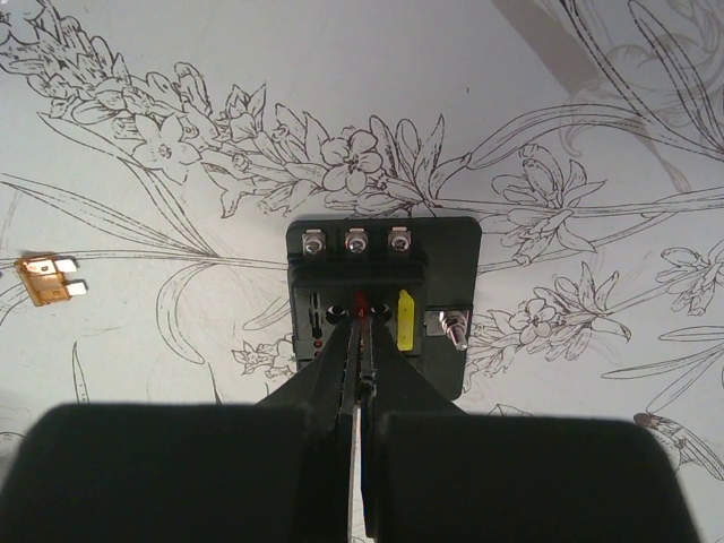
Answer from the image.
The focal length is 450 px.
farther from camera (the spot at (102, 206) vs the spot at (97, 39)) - The spot at (102, 206).
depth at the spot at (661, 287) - 0.18 m.
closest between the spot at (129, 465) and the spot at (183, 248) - The spot at (129, 465).
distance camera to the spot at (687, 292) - 0.18 m.
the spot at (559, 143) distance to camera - 0.15 m.
